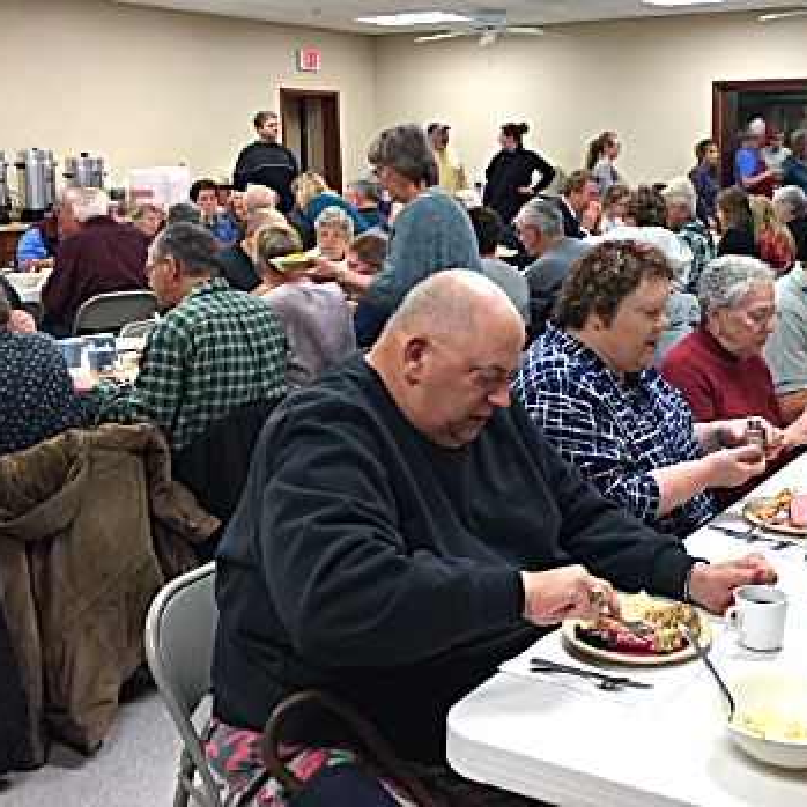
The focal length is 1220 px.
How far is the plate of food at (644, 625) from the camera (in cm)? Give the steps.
Edges: (560, 629), (711, 629)
True size parallel to the image plane ≈ 21.9 cm
Size in pixels = 711 - 560 = 151 px
Distance = focal length · true size / size in pixels = 1220 · 21.9 / 151 = 176.9 cm
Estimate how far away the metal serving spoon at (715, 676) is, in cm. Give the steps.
Edges: (684, 624), (735, 714)
True size parallel to the image plane ≈ 13.6 cm
Size in pixels = √((735 - 684)² + (714 - 624)²) = 103 px
Distance = focal length · true size / size in pixels = 1220 · 13.6 / 103 = 161.1 cm
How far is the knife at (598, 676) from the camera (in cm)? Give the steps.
Edges: (530, 661), (651, 689)
True size parallel to the image plane ≈ 17.0 cm
Size in pixels = √((651 - 530)² + (689 - 661)²) = 124 px
Distance = focal length · true size / size in pixels = 1220 · 17.0 / 124 = 167.3 cm
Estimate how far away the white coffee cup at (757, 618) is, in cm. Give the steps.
Edges: (757, 584), (757, 652)
True size parallel to the image plane ≈ 9.9 cm
Size in pixels = 652 - 584 = 68 px
Distance = focal length · true size / size in pixels = 1220 · 9.9 / 68 = 177.6 cm
